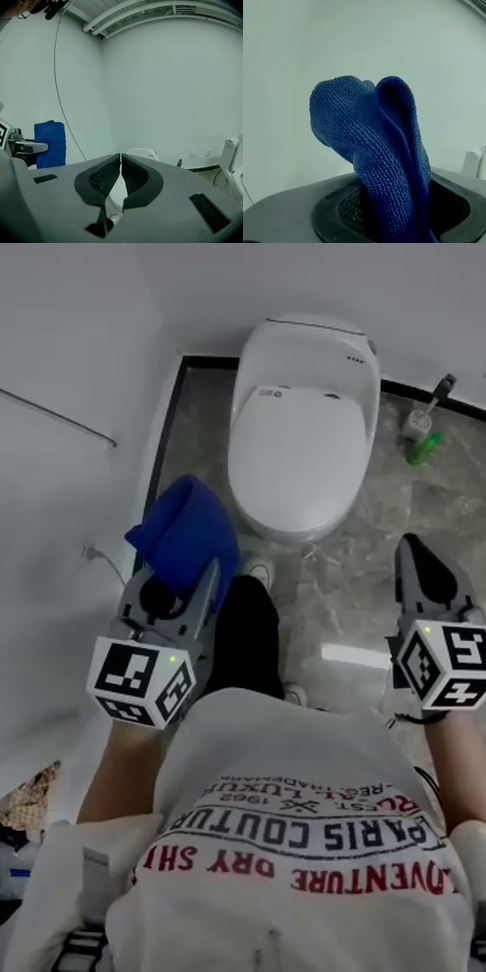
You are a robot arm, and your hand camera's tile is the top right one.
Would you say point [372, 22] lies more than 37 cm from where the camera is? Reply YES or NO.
YES
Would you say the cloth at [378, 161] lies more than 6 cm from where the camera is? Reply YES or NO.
YES
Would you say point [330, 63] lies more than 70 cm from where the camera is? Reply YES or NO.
YES
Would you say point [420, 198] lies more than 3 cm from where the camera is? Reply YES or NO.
YES
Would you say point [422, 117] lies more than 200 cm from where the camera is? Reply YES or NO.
NO
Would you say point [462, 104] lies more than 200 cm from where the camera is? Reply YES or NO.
NO
